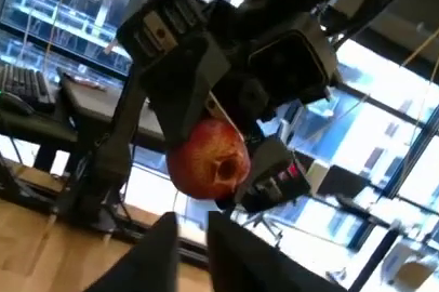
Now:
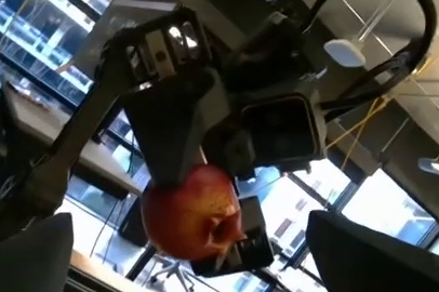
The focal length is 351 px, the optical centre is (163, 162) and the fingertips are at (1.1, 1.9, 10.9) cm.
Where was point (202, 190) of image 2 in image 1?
[204, 139]
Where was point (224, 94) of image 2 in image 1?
[221, 51]
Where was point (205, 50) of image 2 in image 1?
[198, 16]
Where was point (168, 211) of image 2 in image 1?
[182, 162]
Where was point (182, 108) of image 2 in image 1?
[189, 76]
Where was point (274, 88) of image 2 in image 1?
[274, 30]
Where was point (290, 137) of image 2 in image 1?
[296, 72]
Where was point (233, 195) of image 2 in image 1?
[238, 138]
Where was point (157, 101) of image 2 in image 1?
[164, 72]
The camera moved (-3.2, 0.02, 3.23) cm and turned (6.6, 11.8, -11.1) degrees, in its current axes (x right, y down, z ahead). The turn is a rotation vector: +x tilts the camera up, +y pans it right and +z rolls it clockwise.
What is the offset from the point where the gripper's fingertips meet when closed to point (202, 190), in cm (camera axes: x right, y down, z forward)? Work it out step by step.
Same point in image 1: (204, 139)
Lens distortion: small
Without the rotation = (204, 139) rotated by (-6.6, -11.8, 11.1) degrees = (132, 181)
Disparity in x = 132 − 202 = -70 px
Pixels from centre = 132 − 163 = -31 px
Depth = (focal length × move right − pixels from centre × move ahead) ÷ disparity = (351 × (-3.2) − (-31) × 3.23) ÷ (-70) = (-1123.2 − (-100.13)) ÷ (-70) = -1023.07 ÷ (-70) = 14.6 cm
Right of the camera = (x − centre x) × depth ÷ focal length = (202 − 163) × 14.6 ÷ 351 = 1.6 cm
Down from the camera = (y − centre y) × depth ÷ focal length = (190 − 162) × 14.6 ÷ 351 = 1.2 cm
Offset = (right, down, depth) − fingertips = (1.6, 1.2, 14.6) − (1.1, 1.9, 10.9) = (0.5, -0.7, 3.7) cm
Would the fingertips close on that exact spot? no
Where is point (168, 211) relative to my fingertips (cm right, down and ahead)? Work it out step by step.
Same point in image 1: (182, 162)
Lens distortion: small
Without the rotation = (182, 162) rotated by (-6.6, -11.8, 11.1) degrees = (105, 199)
Disparity in x = 105 − 168 = -63 px
Pixels from centre = 105 − 163 = -58 px
Depth = (focal length × move right − pixels from centre × move ahead) ÷ disparity = (351 × (-3.2) − (-58) × 3.23) ÷ (-63) = (-1123.2 − (-187.34)) ÷ (-63) = -935.86 ÷ (-63) = 14.9 cm
Right of the camera = (x − centre x) × depth ÷ focal length = (168 − 163) × 14.9 ÷ 351 = 0.2 cm
Down from the camera = (y − centre y) × depth ÷ focal length = (211 − 162) × 14.9 ÷ 351 = 2.1 cm
Offset = (right, down, depth) − fingertips = (0.2, 2.1, 14.9) − (1.1, 1.9, 10.9) = (-0.9, 0.2, 4.0) cm
Would the fingertips close on that exact spot? no
